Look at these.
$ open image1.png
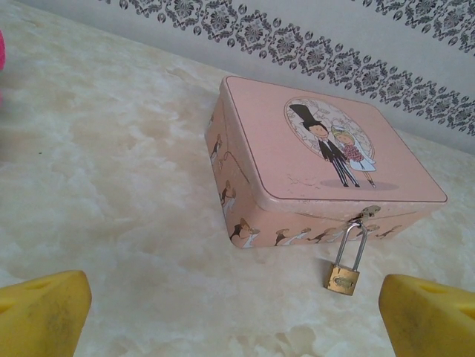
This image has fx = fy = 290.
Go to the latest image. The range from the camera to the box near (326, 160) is 295 mm.
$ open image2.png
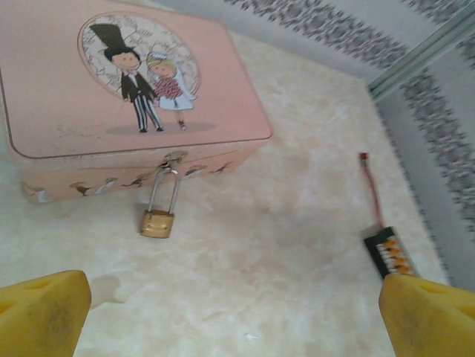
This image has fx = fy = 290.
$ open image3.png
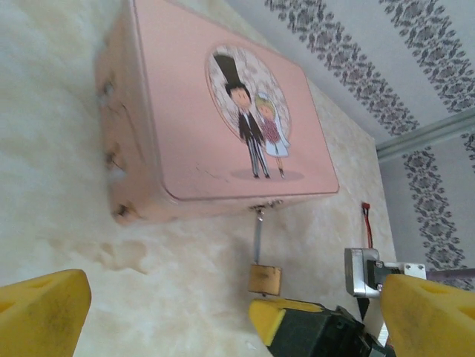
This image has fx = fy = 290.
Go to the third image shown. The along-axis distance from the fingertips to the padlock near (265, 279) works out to 138 mm.
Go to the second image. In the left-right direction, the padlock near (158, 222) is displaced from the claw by 76 mm left.
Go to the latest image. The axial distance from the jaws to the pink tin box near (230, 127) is 174 mm.
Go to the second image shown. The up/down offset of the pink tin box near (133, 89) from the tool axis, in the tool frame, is 31 mm up.
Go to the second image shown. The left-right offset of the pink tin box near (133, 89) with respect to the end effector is 91 mm left.
